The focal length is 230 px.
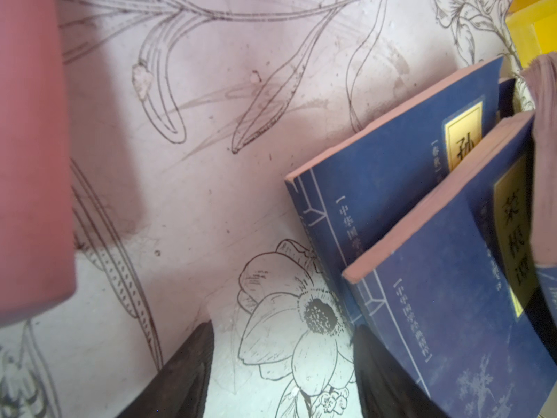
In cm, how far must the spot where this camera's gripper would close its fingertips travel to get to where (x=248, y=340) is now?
1.9

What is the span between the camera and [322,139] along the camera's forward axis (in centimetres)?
11.1

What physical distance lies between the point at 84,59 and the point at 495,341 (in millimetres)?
224

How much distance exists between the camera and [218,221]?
95mm

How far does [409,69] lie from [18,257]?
0.17 m

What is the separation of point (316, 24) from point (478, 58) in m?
0.13

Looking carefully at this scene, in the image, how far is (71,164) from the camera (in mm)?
75

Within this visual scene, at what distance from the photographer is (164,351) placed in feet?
0.30

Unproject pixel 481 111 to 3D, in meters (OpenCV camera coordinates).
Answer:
(0.107, -0.048, 0.121)

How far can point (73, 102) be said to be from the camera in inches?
2.88

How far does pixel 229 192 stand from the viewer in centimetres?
9.6

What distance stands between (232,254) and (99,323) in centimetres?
4.9

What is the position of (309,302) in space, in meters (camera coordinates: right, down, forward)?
(0.015, 0.043, 0.117)

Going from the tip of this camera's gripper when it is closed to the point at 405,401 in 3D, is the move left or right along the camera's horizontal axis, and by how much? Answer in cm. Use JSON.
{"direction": "right", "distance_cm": 3.1}

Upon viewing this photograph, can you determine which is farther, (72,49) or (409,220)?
(409,220)

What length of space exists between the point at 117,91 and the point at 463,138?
15.6cm

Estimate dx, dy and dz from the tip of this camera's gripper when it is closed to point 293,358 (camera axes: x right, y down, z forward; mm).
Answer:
(7, 20, 22)

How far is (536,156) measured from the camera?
101 millimetres

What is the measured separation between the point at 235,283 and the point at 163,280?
2.8cm

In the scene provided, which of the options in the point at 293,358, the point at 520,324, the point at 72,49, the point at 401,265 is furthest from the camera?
the point at 520,324

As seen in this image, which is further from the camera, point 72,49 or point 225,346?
point 225,346

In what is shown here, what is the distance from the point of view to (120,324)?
8.5 cm

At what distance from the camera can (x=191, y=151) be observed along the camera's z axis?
0.09m

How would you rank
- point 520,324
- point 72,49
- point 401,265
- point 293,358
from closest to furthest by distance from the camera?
1. point 72,49
2. point 401,265
3. point 293,358
4. point 520,324

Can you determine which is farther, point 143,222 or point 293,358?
point 293,358

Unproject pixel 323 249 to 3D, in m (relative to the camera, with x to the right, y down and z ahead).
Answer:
(0.018, 0.016, 0.096)

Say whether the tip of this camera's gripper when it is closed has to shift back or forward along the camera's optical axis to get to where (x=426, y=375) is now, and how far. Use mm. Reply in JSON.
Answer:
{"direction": "forward", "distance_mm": 18}
